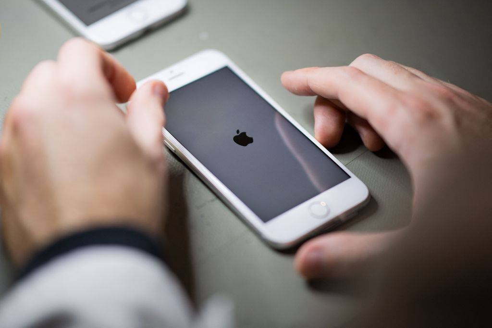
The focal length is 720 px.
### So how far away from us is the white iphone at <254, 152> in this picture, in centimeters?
approx. 41.1 centimeters

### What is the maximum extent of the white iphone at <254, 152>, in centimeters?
approx. 13.1 centimeters

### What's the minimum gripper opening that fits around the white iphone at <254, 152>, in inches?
approx. 2.4 inches

